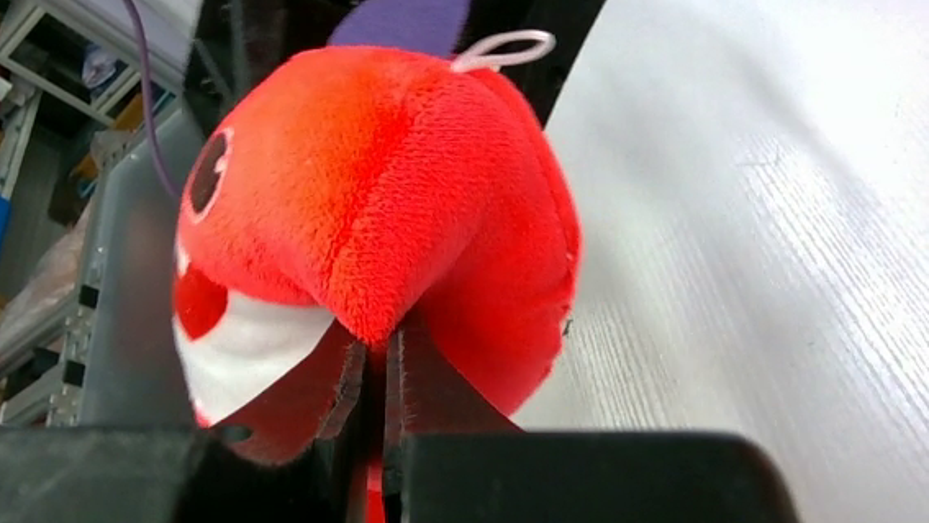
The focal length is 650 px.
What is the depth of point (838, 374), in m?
0.31
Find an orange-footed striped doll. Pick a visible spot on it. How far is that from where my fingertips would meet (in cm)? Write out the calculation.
Where the fingertips would meet: pixel (385, 312), depth ≈ 14.9 cm
Orange-footed striped doll: pixel (380, 182), depth ≈ 12.4 cm
Ahead = object depth - fingertip depth = 12.4 - 14.9 = -2.5 cm
Right of the fingertips ≈ 0.0 cm
Down from the fingertips ≈ -2.8 cm
Straight-line distance = sqrt(ahead^2 + right^2 + down^2) = sqrt((-2.5)^2 + 0.0^2 + (-2.8)^2) = 3.8 cm
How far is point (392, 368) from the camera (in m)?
0.10
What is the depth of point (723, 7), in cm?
44.0
